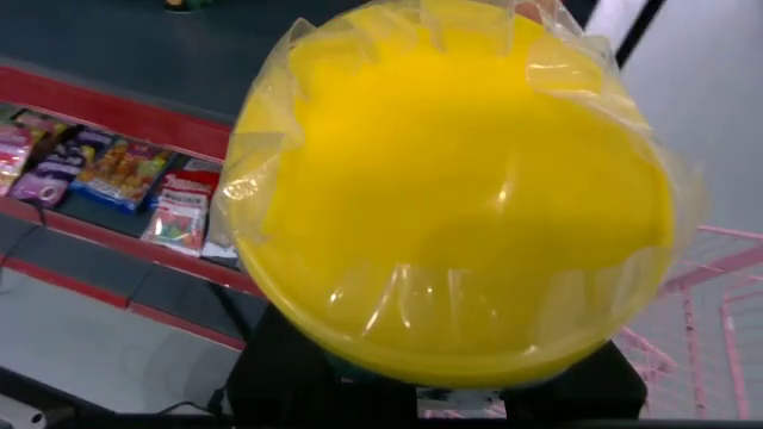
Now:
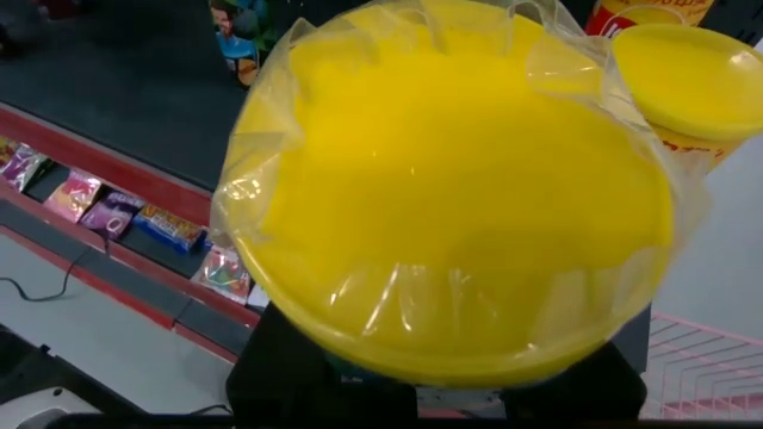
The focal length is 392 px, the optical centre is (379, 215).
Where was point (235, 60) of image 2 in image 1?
out of view
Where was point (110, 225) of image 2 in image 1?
[43, 194]
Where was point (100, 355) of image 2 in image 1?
[49, 346]
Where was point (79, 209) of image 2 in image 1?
[6, 181]
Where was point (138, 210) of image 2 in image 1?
[74, 176]
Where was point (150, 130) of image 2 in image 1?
[74, 50]
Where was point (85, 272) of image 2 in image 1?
[21, 263]
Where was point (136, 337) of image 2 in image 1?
[88, 323]
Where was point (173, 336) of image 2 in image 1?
[127, 316]
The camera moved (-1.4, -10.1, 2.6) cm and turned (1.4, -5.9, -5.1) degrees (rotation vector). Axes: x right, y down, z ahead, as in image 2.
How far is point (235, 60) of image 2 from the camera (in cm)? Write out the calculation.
In image 1: out of view, so can't triangulate
Depth: about 43.2 cm
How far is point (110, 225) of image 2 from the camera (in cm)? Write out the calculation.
In image 1: (43, 194)
Lens distortion: small
Corrected for the turn = (43, 194) rotated by (-1.4, 5.9, 5.1) degrees = (110, 179)
Disparity in y = 179 - 225 = -46 px
Pixels from centre = 179 - 215 = -36 px
Depth = (focal length * move down - pixels from centre * move ahead) / disparity = (392 * (-10.1) - (-36) * 2.6) / (-46) = (-3959.2 - (-93.6)) / (-46) = -3865.6 / (-46) = 84.0 cm
